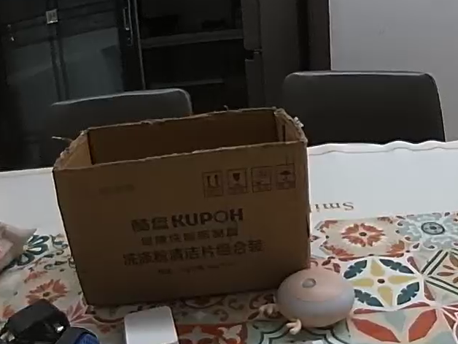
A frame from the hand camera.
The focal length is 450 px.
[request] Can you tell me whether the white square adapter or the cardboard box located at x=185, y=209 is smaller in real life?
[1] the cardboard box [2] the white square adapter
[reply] 2
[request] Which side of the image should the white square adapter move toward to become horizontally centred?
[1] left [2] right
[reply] 2
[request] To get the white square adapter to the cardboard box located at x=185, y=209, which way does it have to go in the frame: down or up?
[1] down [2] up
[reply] 2
